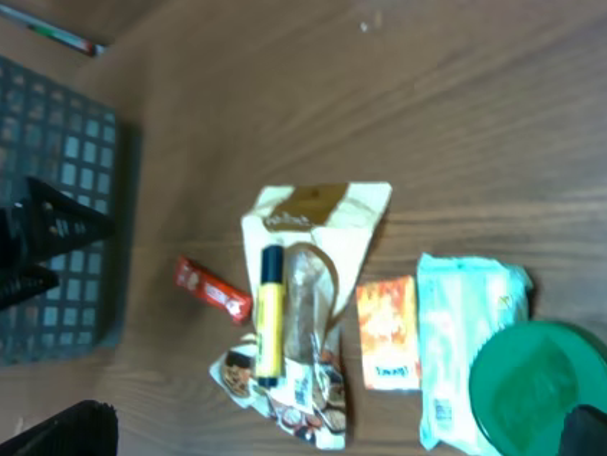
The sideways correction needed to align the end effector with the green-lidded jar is 0.09 m to the right.
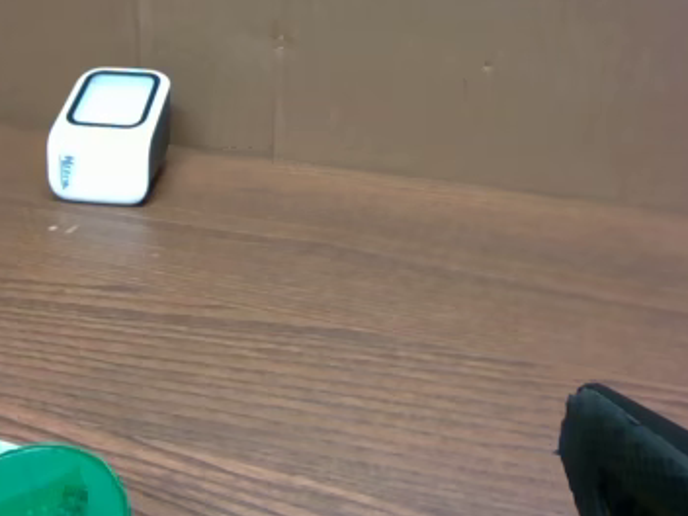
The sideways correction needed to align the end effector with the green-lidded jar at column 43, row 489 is 0.07 m to the left.
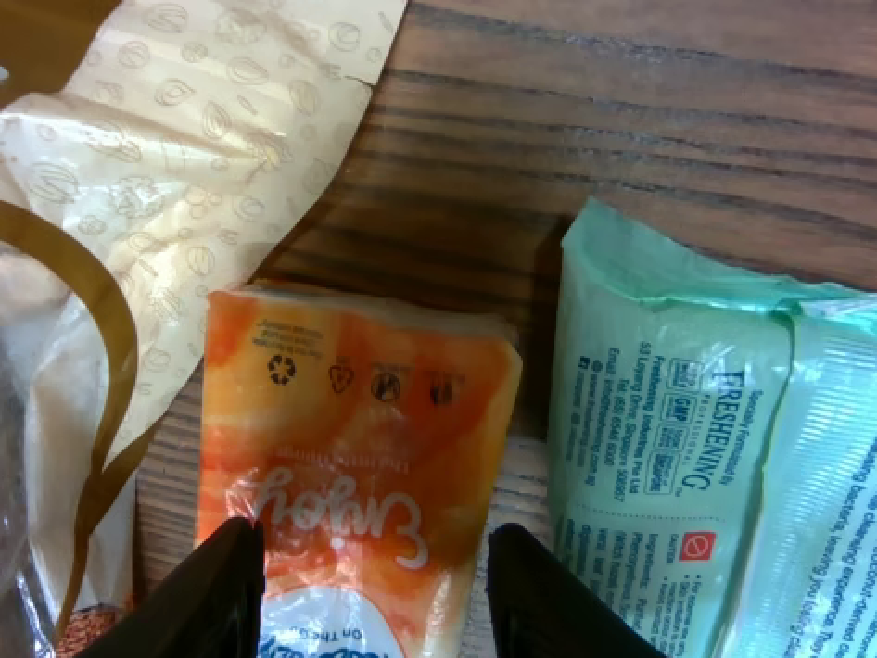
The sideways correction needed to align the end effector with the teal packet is 0.05 m to the right.
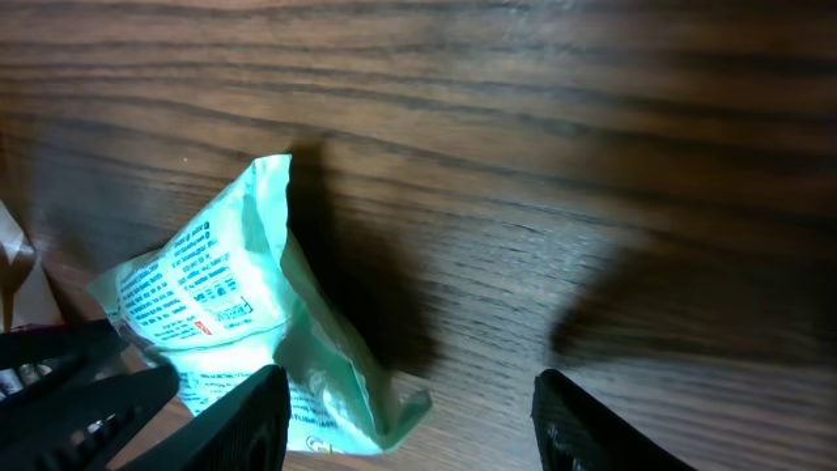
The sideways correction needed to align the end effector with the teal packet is 0.05 m to the left.
